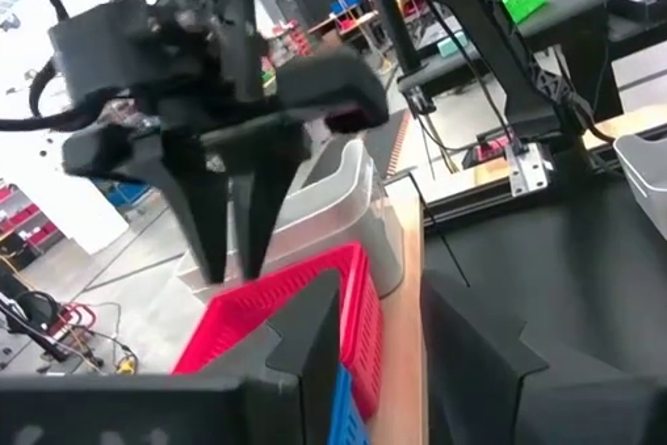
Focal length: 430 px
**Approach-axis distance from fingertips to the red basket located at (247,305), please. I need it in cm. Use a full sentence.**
For the fingertips to be even with the red basket located at (247,305), the arm must advance 24cm.

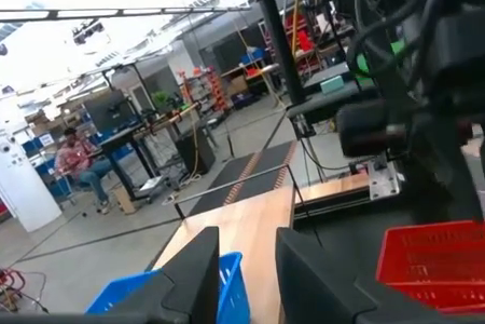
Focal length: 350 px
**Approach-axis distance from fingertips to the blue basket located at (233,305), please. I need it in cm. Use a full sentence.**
For the fingertips to be even with the blue basket located at (233,305), the arm must advance 13cm.

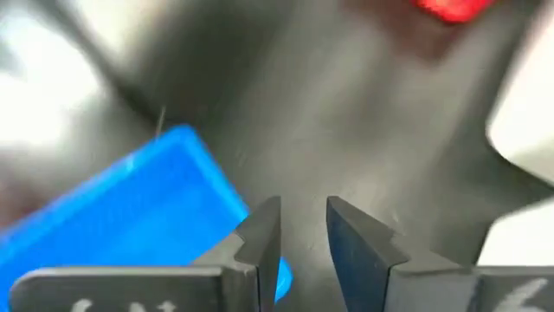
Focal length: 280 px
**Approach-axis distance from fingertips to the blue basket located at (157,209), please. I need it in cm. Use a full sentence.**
For the fingertips to be even with the blue basket located at (157,209), the arm must advance 8cm.

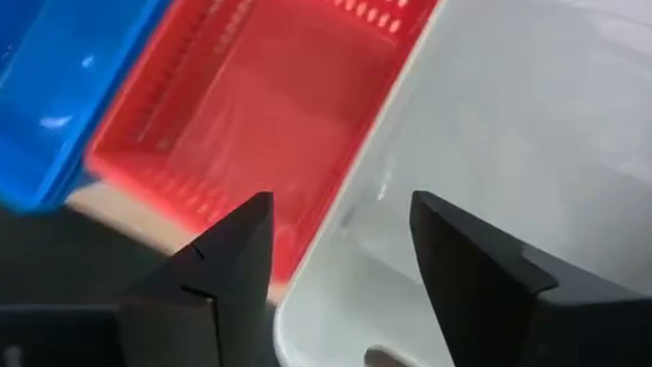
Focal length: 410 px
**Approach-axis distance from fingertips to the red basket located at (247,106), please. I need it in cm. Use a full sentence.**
For the fingertips to be even with the red basket located at (247,106), the arm must advance 19cm.

